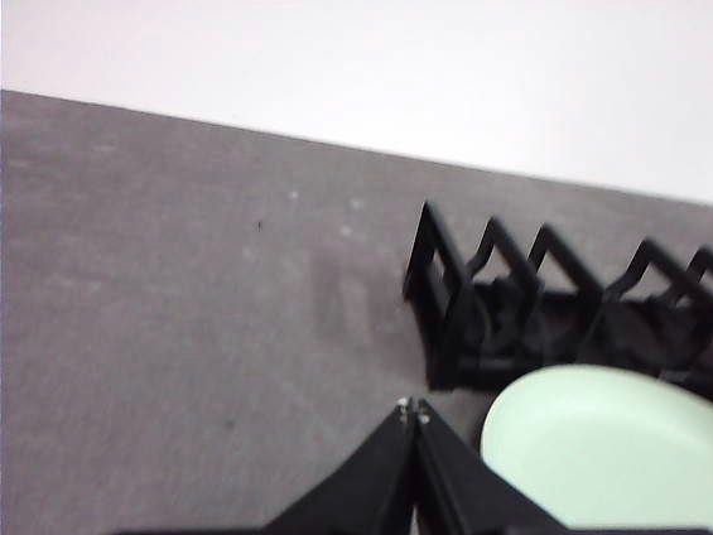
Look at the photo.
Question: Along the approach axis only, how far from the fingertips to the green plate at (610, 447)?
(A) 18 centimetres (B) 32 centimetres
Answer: (A) 18 centimetres

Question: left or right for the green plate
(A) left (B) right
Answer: (B) right

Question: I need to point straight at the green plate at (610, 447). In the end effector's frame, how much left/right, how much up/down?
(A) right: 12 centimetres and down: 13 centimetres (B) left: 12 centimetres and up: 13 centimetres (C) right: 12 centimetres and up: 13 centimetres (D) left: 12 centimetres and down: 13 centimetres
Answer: (A) right: 12 centimetres and down: 13 centimetres

